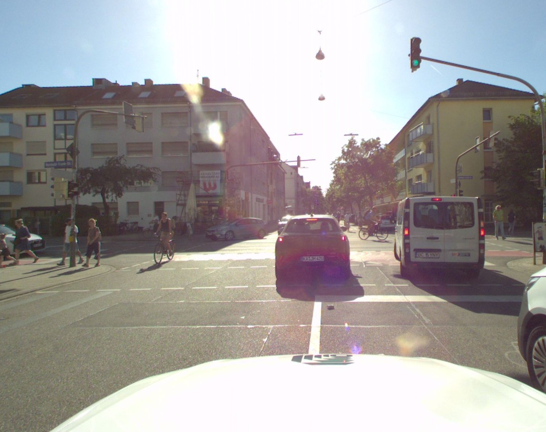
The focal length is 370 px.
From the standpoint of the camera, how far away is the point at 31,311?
6.96 metres

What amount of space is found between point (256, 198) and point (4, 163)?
23838 millimetres

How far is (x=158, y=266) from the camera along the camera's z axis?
12550mm

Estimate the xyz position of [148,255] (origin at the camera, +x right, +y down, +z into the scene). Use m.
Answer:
(-4.95, 1.59, 15.98)

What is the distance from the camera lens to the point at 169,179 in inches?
1470

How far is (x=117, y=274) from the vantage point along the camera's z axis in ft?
37.2

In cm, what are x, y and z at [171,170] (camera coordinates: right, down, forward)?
(-946, -426, 3712)

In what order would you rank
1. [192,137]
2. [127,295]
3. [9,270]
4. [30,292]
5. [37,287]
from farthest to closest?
[192,137] → [9,270] → [37,287] → [30,292] → [127,295]

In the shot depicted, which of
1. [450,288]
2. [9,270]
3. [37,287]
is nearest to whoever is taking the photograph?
[450,288]

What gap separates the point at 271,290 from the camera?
8.18 metres

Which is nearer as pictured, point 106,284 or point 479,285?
point 479,285

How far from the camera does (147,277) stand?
10263mm

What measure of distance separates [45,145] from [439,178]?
3789 cm

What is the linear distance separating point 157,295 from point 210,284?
57.4 inches

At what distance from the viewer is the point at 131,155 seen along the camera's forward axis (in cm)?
3779

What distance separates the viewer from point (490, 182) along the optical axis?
1294 inches

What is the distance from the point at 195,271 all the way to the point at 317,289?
435cm

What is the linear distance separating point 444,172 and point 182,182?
24125mm

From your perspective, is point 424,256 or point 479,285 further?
point 424,256

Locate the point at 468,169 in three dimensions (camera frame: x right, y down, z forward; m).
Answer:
(18.44, -4.30, 33.11)

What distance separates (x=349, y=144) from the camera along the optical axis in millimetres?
43723

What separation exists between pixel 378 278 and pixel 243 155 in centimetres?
3005
